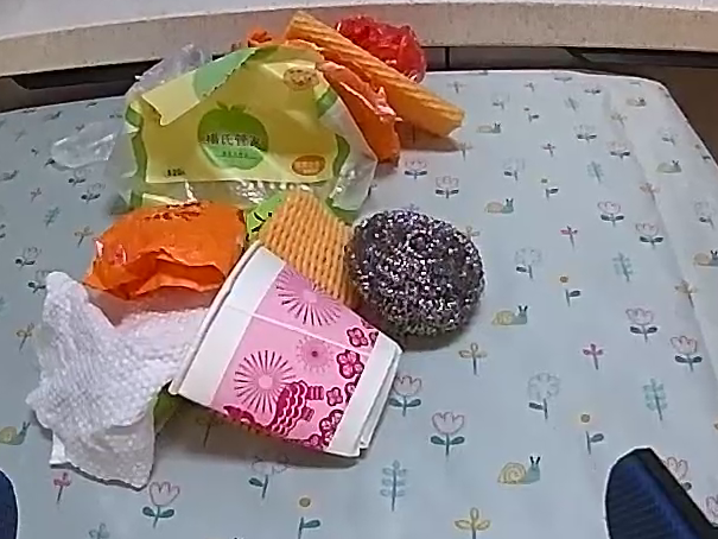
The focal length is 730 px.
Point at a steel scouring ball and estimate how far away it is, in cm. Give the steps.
Position in the image: (413, 270)
Opposite edges: (352, 285), (483, 270)
Size in the image = sqrt((483 - 352)^2 + (285 - 270)^2) = 132 px
Physical size: about 6.9 cm
Depth = focal length * physical size / size in the image = 730 * 6.9 / 132 = 38.2 cm
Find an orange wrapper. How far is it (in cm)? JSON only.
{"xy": [167, 249], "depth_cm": 31.8}
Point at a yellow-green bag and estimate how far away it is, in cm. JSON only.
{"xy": [239, 131], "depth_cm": 45.8}
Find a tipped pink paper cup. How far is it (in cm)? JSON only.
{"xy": [286, 362], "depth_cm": 31.2}
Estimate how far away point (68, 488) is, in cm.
32.4
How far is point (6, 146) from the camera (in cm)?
60.5
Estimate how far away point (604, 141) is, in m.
0.500
